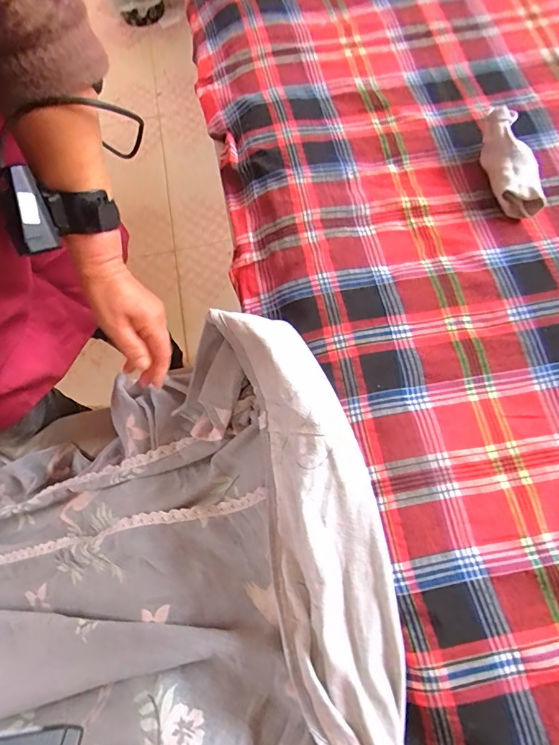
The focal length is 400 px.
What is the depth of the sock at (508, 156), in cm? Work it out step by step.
Endpoints: (488, 111), (532, 217)
Real size ≈ 14.7 cm
Apparent size = √((532 - 488)² + (217 - 111)²) = 115 px
Depth = focal length × real size / apparent size = 400 × 14.7 / 115 = 51.1 cm
